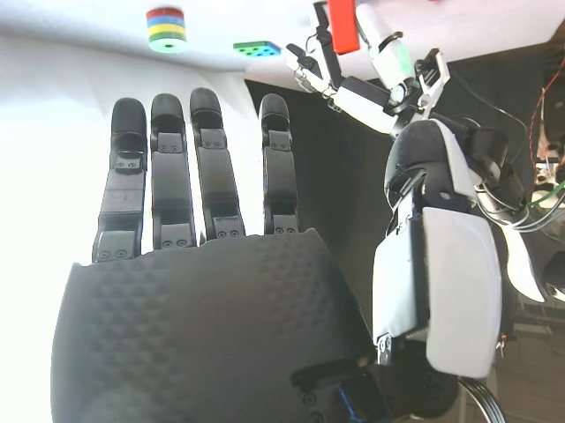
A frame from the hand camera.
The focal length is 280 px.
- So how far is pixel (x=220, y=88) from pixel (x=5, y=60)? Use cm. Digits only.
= 39.9
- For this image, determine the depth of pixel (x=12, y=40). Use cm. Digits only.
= 35.4
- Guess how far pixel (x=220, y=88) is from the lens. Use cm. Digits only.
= 66.1
